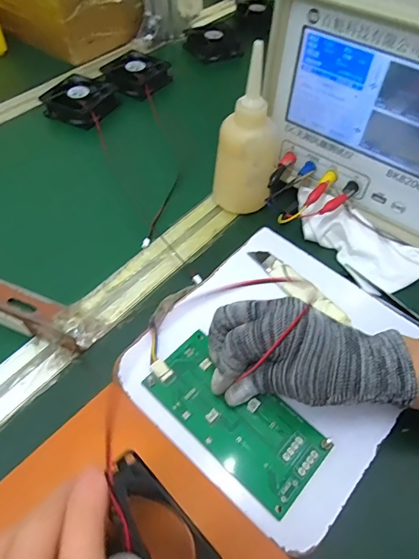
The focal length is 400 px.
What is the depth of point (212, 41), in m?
0.662
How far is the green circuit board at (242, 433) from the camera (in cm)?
29.9
